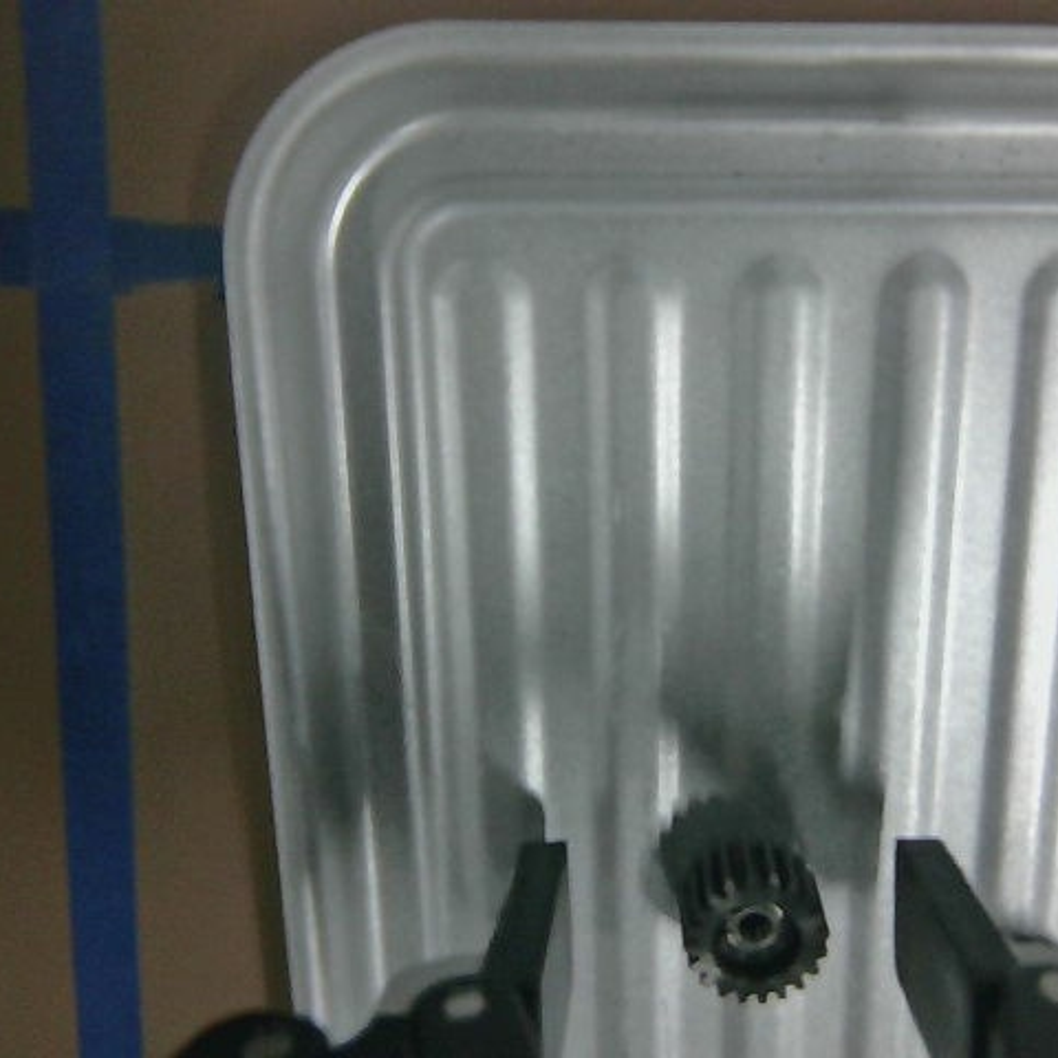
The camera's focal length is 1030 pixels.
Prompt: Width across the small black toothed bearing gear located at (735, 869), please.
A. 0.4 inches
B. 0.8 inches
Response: B

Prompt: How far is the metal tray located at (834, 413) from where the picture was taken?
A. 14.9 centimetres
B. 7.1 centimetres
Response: A

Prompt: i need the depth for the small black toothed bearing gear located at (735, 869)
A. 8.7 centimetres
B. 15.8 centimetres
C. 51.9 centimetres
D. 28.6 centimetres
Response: B

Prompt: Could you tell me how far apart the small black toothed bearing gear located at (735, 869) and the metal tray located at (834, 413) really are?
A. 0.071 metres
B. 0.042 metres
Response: A

